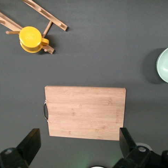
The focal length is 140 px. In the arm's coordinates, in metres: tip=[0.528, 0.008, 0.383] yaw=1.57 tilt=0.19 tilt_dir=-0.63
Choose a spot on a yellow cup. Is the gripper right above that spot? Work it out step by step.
Yellow cup: pixel (32, 39)
Where the gripper would land: (97, 77)
Gap right in the picture: about -0.198 m
Gap up in the picture: about 0.140 m
Picture right, in the arm's axes = (cos(yaw), sin(yaw)) = (cos(1.57), sin(1.57)) = (0.001, 1.000)
Picture up, in the arm's axes = (-sin(yaw), cos(yaw)) = (-1.000, 0.001)
Move = gap right * picture right + gap up * picture up = -0.198 * (0.001, 1.000) + 0.140 * (-1.000, 0.001) = (-0.140, -0.198) m
Target = tip + move = (0.528, 0.008) + (-0.140, -0.198) = (0.388, -0.190) m
Distance to move = sqrt((-0.140)^2 + (-0.198)^2) = 0.242 m
Lined up (within 0.02 m)? 0.242 >= 0.02, so no
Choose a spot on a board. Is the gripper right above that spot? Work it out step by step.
Board: pixel (85, 112)
Where the gripper would land: (97, 77)
Gap right in the picture: about -0.052 m
Gap up in the picture: about -0.149 m
Picture right, in the arm's axes = (cos(yaw), sin(yaw)) = (cos(1.57), sin(1.57)) = (0.001, 1.000)
Picture up, in the arm's axes = (-sin(yaw), cos(yaw)) = (-1.000, 0.001)
Move = gap right * picture right + gap up * picture up = -0.052 * (0.001, 1.000) + (-0.149) * (-1.000, 0.001) = (0.149, -0.052) m
Target = tip + move = (0.528, 0.008) + (0.149, -0.052) = (0.677, -0.044) m
Distance to move = sqrt(0.149^2 + (-0.052)^2) = 0.158 m
Lined up (within 0.02 m)? 0.158 >= 0.02, so no
